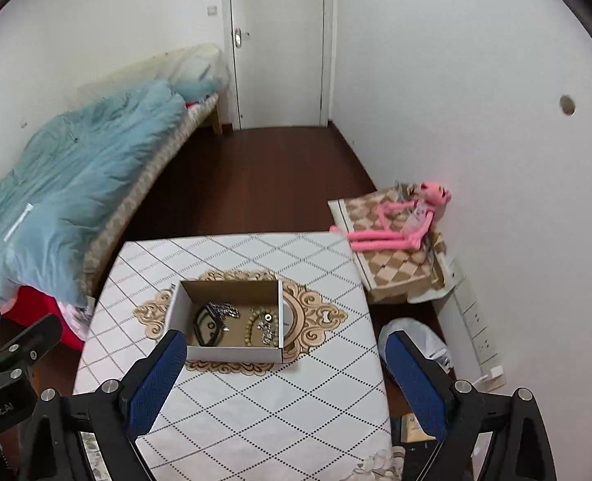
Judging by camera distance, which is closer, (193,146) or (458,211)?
(458,211)

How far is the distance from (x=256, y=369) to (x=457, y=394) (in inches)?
14.13

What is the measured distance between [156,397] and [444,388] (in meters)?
0.104

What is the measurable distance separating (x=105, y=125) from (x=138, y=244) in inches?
53.50

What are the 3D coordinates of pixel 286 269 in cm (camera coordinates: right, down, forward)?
(-1.9, 5.9, 51.3)

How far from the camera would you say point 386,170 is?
49.07 inches

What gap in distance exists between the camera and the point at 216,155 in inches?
73.74

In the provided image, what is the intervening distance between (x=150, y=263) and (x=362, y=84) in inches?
61.98

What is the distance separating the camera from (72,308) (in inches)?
17.31

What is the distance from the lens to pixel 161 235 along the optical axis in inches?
48.09

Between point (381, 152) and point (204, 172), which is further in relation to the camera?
point (204, 172)

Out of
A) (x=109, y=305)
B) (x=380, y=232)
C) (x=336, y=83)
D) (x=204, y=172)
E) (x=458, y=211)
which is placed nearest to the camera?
(x=109, y=305)

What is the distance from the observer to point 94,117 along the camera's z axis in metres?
1.289

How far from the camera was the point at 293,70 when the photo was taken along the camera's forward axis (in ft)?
6.355

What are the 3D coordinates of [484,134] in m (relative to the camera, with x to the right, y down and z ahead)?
(0.532, -0.312, 0.522)

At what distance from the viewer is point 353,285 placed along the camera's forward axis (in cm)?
48.8

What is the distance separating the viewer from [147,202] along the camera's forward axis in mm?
1438

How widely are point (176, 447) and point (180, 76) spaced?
7.862ft

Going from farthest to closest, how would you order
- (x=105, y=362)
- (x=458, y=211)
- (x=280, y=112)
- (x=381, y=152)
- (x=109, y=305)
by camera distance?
(x=280, y=112), (x=381, y=152), (x=458, y=211), (x=109, y=305), (x=105, y=362)

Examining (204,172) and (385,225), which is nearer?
(385,225)

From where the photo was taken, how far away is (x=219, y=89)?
1.759 meters

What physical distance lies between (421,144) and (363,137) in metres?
0.729

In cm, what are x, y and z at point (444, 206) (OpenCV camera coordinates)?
(52.0, -13.0, 77.9)
